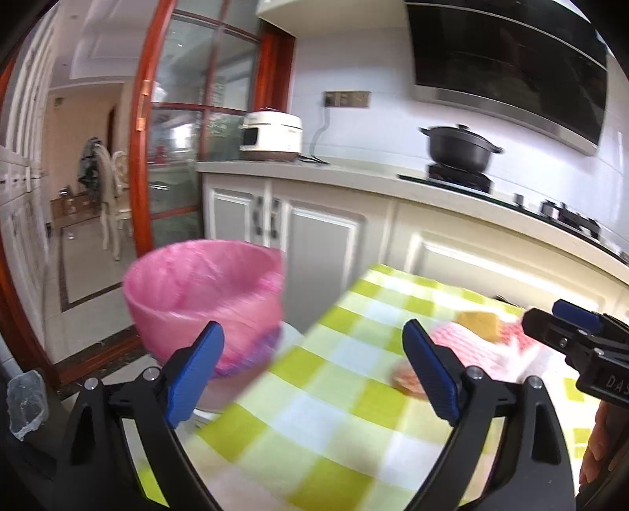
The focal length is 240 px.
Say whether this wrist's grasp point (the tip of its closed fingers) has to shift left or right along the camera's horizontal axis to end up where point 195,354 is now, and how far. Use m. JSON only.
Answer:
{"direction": "left", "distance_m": 0.047}

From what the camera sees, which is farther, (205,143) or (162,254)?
(205,143)

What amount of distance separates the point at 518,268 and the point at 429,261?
0.745ft

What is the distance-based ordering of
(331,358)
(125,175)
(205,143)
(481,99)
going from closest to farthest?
1. (331,358)
2. (481,99)
3. (205,143)
4. (125,175)

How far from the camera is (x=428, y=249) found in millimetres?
518

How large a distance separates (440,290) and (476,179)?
0.37m

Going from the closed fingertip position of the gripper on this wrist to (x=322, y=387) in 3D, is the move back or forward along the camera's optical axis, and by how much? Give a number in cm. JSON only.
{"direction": "forward", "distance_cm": 10.9}

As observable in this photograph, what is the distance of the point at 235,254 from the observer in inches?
16.39

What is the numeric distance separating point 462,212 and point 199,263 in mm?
525

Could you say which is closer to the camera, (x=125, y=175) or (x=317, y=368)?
(x=317, y=368)

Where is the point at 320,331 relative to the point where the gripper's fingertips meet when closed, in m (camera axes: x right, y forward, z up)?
(0.009, 0.196, -0.067)

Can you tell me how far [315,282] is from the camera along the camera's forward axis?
0.73 m

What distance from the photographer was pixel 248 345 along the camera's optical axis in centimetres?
26.4

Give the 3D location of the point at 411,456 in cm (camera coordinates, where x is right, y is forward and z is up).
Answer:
(9.0, 15.5, -18.5)

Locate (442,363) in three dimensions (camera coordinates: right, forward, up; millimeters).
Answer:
(49, 77, -40)

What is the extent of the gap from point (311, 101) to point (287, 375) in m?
1.30

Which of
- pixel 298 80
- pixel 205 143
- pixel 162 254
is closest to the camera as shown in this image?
pixel 162 254

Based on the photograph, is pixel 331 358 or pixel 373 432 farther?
pixel 331 358

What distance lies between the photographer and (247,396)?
0.22 metres

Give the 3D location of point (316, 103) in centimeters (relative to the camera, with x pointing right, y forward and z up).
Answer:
(1.4, 109.7, 82.2)

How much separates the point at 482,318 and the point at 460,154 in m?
0.53

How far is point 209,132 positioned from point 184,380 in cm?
121.0

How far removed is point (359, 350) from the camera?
29.7cm

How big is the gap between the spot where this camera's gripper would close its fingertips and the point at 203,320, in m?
0.15

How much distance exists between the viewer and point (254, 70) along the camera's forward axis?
102.5 cm

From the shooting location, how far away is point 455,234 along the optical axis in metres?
0.47

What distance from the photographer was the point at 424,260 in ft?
1.74
